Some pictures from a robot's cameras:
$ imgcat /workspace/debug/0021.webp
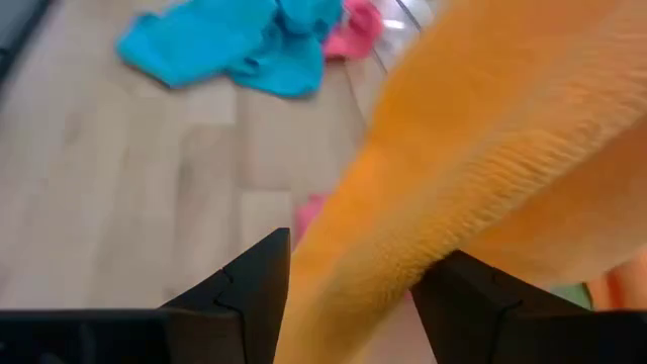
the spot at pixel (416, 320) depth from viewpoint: 23.7 centimetres.
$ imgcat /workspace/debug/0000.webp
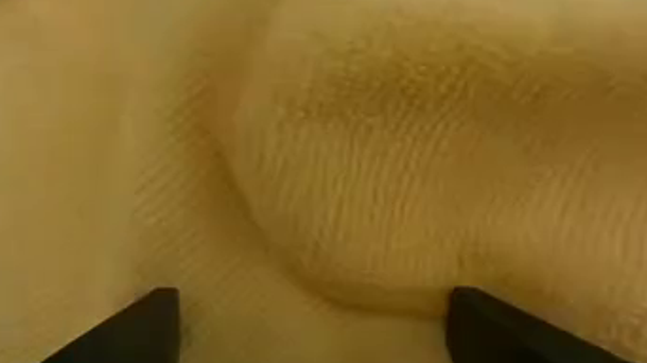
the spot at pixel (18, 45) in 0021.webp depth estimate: 31.5 centimetres.
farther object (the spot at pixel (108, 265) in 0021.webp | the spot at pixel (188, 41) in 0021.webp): The spot at pixel (188, 41) in 0021.webp.
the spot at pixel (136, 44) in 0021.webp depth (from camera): 32.9 centimetres.
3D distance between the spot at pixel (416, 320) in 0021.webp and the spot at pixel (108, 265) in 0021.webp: 21.6 centimetres.
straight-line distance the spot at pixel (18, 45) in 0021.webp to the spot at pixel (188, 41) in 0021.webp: 15.6 centimetres.
